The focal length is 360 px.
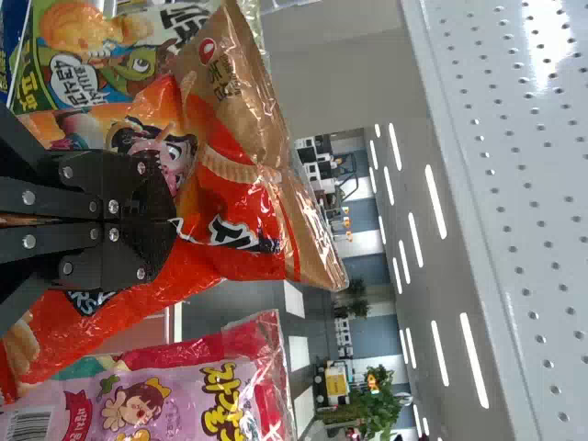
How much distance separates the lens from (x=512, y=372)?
0.767 feet

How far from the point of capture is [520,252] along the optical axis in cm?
25.6

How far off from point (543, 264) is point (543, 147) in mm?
92

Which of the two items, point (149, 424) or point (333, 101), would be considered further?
point (333, 101)

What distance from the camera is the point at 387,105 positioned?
6.999 ft

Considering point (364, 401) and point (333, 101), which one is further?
point (364, 401)

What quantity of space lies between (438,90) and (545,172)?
106 millimetres

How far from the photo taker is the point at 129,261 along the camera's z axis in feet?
0.440

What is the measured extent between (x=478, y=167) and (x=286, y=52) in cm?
171.2

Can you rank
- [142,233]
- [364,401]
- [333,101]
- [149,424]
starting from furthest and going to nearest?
[364,401] > [333,101] > [149,424] > [142,233]

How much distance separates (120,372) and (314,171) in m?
7.187

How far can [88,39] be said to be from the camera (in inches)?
11.74

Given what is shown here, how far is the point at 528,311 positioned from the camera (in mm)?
243

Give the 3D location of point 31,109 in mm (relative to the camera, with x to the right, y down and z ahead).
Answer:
(-204, -84, 275)

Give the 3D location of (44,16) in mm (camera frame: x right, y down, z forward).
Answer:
(-212, -170, 301)

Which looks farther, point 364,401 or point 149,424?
point 364,401

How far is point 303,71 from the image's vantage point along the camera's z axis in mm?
1889

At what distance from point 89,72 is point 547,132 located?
360 millimetres

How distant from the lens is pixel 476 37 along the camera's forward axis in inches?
12.44

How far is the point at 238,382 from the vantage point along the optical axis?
0.710ft

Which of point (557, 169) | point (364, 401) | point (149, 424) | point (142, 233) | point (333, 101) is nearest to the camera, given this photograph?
point (142, 233)

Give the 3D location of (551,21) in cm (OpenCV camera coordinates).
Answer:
(21.8, -16.9, 30.8)

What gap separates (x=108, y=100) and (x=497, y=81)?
0.315 meters
